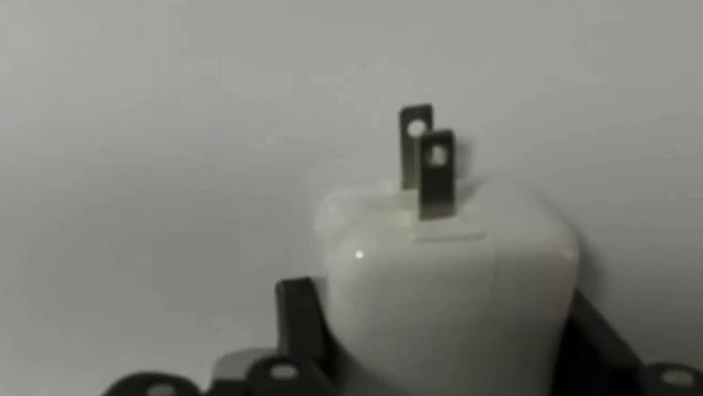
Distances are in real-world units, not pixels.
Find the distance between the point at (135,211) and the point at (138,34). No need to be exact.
4 centimetres
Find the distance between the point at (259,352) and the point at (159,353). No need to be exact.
3 centimetres
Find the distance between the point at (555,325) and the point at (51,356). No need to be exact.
11 centimetres
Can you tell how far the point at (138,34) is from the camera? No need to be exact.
17 centimetres
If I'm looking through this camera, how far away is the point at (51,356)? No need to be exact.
18 centimetres
